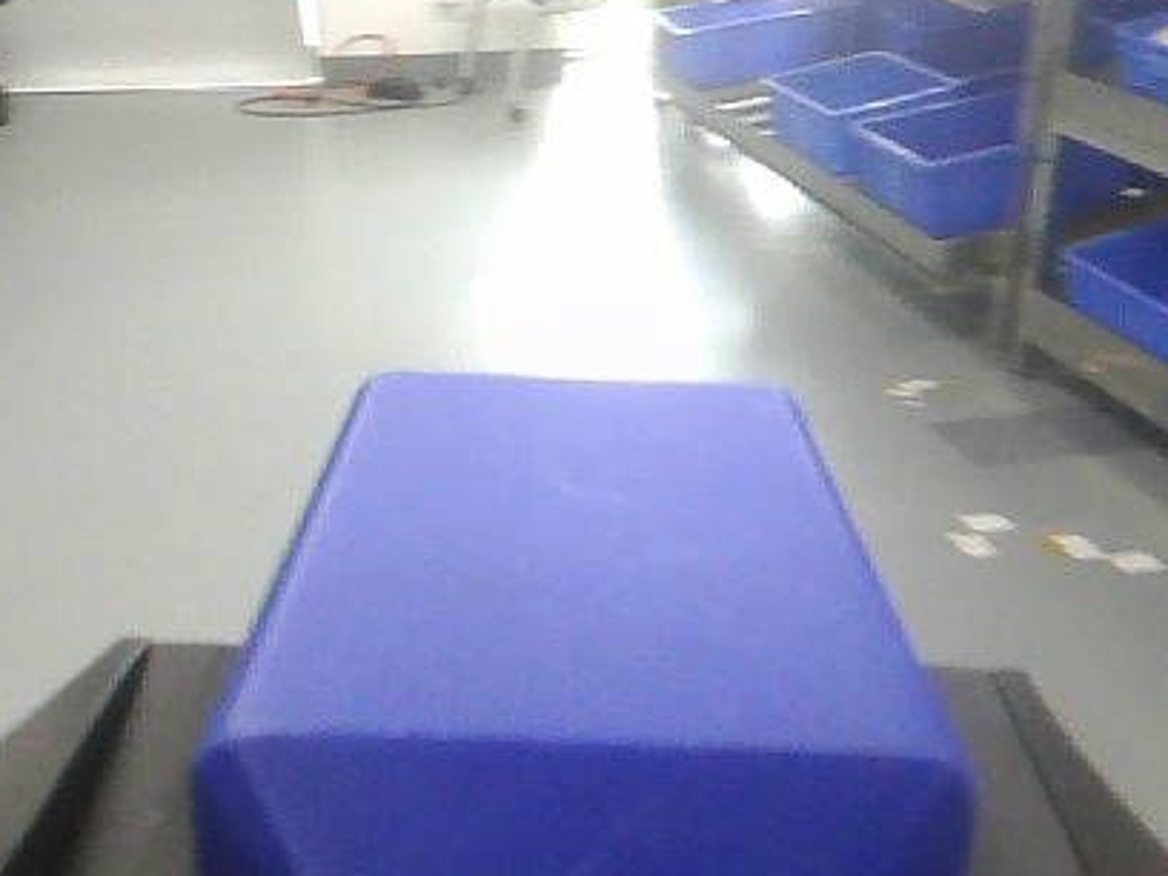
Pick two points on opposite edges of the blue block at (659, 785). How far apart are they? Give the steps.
Actual size ≈ 4.3 cm
Opposite edges: (196, 785), (969, 785)
Apparent size = 969 − 196 = 773 px
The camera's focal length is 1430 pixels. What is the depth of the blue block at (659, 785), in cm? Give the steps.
Depth = focal length × actual size ÷ apparent size = 1430 × 4.3 ÷ 773 = 8.0 cm
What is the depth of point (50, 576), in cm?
201.3
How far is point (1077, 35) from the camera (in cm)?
247.8
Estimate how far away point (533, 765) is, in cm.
7.9
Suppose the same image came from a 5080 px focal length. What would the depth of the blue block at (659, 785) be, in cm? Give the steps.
Depth = focal length × actual size ÷ apparent size = 5080 × 4.3 ÷ 773 = 28.3 cm
